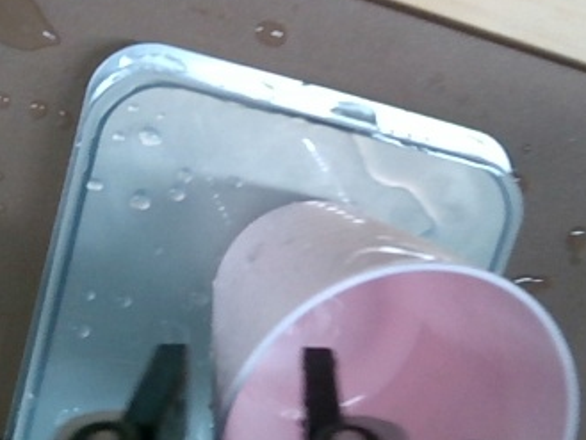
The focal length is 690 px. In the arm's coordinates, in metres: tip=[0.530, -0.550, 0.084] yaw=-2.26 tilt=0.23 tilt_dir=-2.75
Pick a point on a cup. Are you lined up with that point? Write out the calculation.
Cup: pixel (449, 357)
Where the gripper would land: (243, 412)
Offset right in the image ~ 0.061 m
Offset up in the image ~ -0.002 m
Image right, in the arm's axes = (cos(yaw), sin(yaw)) = (cos(-2.26), sin(-2.26)) = (-0.636, -0.772)
Image up, in the arm's axes = (-sin(yaw), cos(yaw)) = (0.772, -0.636)
Move = offset right * image right + offset up * image up = 0.061 * (-0.636, -0.772) + (-0.002) * (0.772, -0.636) = (-0.040, -0.046) m
Goal = tip + move = (0.530, -0.550) + (-0.040, -0.046) = (0.490, -0.596) m
Distance to move = sqrt((-0.040)**2 + (-0.046)**2) = 0.061 m
Lined up (within 0.02 m)? 0.061 >= 0.02, so no
